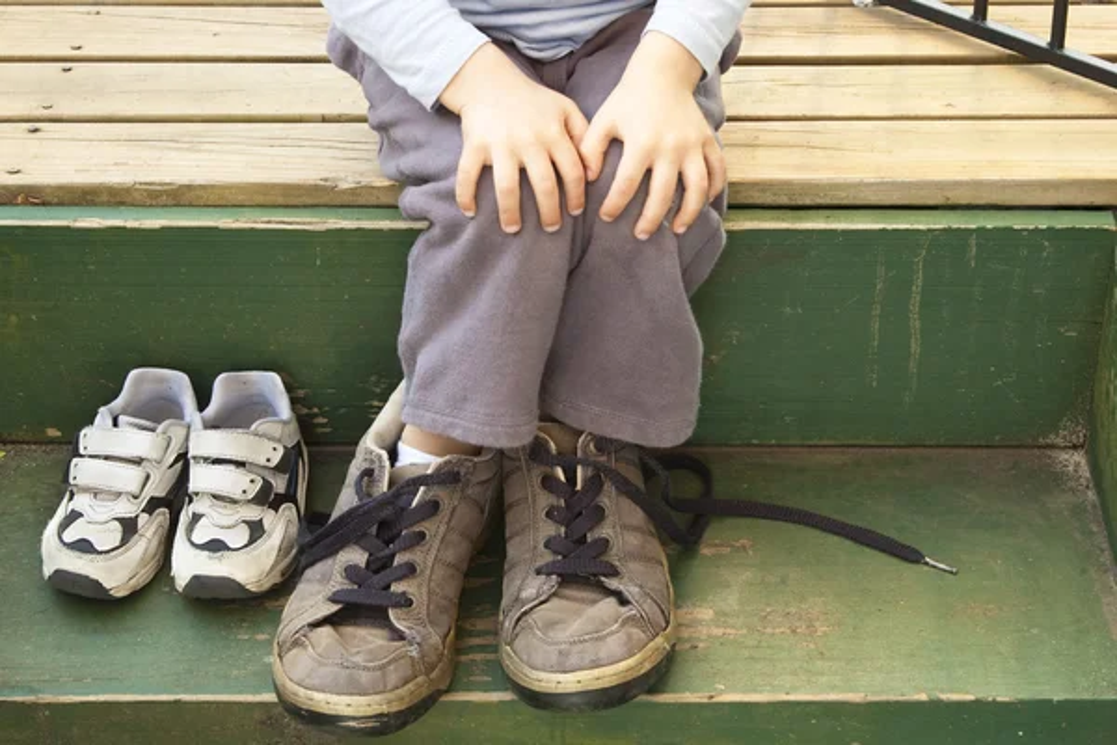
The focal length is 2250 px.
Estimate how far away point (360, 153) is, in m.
1.497
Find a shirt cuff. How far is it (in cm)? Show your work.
Position in the image: (447, 64)
Endpoints: (419, 101), (475, 28)
Apparent size = √((475 − 419)² + (101 − 28)²) = 92 px
Actual size ≈ 5.5 cm
Depth = focal length × actual size / apparent size = 2250 × 5.5 / 92 = 134.5 cm
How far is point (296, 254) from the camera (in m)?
1.457
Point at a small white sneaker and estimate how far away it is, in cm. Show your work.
Position in the image: (121, 488)
Endpoints: (80, 595), (168, 371)
Apparent size = √((168 − 80)² + (595 − 371)²) = 241 px
Actual size ≈ 15.3 cm
Depth = focal length × actual size / apparent size = 2250 × 15.3 / 241 = 142.8 cm
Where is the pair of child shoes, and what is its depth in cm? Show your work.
Position in the image: (185, 483)
Endpoints: (43, 555), (300, 436)
Apparent size = √((300 − 43)² + (555 − 436)²) = 283 px
Actual size ≈ 18.0 cm
Depth = focal length × actual size / apparent size = 2250 × 18.0 / 283 = 143.1 cm
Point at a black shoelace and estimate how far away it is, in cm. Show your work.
Position in the image: (659, 513)
Endpoints: (548, 509), (954, 568)
Apparent size = √((954 − 548)² + (568 − 509)²) = 410 px
Actual size ≈ 25.5 cm
Depth = focal length × actual size / apparent size = 2250 × 25.5 / 410 = 139.9 cm
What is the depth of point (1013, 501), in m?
1.487
